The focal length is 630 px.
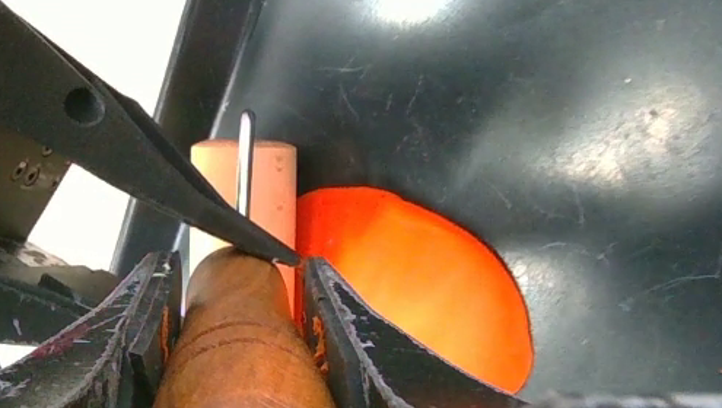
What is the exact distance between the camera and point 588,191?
195 millimetres

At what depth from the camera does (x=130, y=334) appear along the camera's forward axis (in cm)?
9.2

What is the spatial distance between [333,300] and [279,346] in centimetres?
2.2

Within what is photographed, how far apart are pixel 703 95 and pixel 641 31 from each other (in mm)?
23

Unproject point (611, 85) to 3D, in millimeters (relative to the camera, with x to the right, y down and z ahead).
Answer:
(69, -34, 189)

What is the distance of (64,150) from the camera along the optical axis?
0.423 ft

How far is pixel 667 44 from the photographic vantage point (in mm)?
181

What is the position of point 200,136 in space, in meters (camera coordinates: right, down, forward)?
(-0.071, -0.030, 0.272)

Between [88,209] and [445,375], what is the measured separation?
29.9 centimetres

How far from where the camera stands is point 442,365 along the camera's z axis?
0.278 feet

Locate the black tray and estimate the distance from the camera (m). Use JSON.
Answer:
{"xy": [588, 48], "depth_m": 0.191}

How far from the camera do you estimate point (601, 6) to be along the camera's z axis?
0.616 feet

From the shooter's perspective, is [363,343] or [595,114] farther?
[595,114]

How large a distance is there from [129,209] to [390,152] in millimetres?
139

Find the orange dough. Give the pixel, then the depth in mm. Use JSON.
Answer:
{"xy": [413, 281], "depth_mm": 217}

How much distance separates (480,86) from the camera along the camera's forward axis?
209 mm

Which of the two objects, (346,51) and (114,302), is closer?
(114,302)

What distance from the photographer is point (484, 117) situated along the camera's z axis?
0.685 feet

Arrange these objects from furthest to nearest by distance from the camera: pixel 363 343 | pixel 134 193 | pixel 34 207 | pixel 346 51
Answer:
pixel 346 51 → pixel 34 207 → pixel 134 193 → pixel 363 343
